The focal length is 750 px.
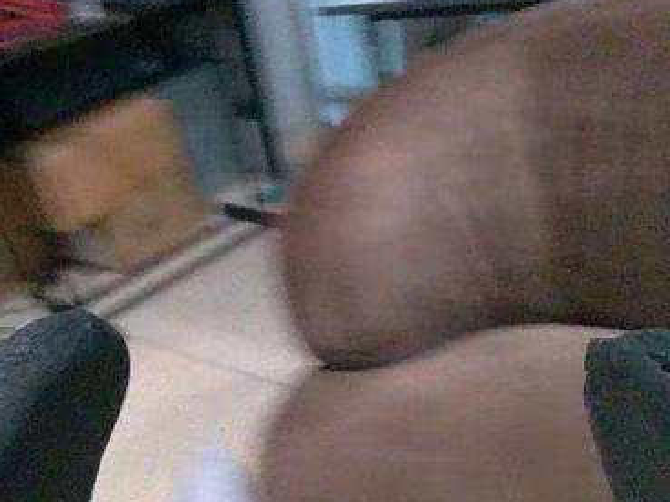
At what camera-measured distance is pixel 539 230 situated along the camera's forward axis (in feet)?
2.903

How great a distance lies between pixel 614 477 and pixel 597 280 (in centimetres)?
82.0

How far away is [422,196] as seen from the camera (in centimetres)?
87.1

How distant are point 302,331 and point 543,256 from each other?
29.9 centimetres

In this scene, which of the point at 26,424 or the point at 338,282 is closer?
the point at 26,424

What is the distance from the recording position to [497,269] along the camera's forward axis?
901 mm

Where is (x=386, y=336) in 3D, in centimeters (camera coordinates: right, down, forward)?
(6.0, 10.2, 87.7)

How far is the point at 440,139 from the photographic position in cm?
87.8

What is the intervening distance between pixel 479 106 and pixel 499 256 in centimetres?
17.7

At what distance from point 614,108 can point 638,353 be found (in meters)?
0.811

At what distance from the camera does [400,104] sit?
89.3cm

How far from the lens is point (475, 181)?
0.881 metres

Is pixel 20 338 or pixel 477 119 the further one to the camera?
pixel 477 119

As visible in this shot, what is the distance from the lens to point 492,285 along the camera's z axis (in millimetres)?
908

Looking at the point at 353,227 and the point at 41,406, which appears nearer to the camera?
the point at 41,406

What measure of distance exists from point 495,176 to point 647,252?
0.610ft

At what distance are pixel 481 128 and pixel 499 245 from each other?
0.138 metres

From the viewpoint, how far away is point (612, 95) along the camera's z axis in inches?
33.00

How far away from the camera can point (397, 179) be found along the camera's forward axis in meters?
0.865

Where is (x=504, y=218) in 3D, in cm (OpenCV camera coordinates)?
(19.9, -3.7, 88.7)

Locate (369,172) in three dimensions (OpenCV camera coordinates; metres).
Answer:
(0.039, -0.089, 0.862)
